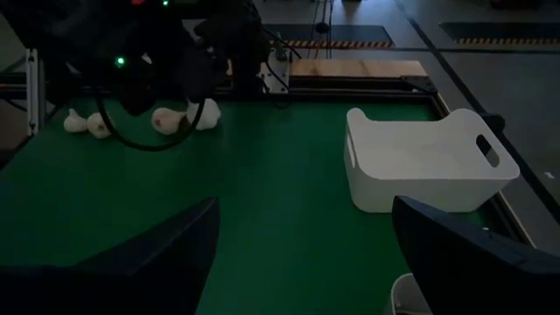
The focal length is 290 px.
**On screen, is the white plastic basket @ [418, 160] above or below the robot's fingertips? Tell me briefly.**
In the image, the white plastic basket @ [418, 160] is above the robot's fingertips.

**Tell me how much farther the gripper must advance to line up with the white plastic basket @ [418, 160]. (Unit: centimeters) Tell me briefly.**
Something like 32.4 cm.

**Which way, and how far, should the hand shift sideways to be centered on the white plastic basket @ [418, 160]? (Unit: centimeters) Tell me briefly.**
20.5 cm right, more or less.

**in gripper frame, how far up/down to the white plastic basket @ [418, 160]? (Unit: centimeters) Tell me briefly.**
You'd move 10.4 cm down.

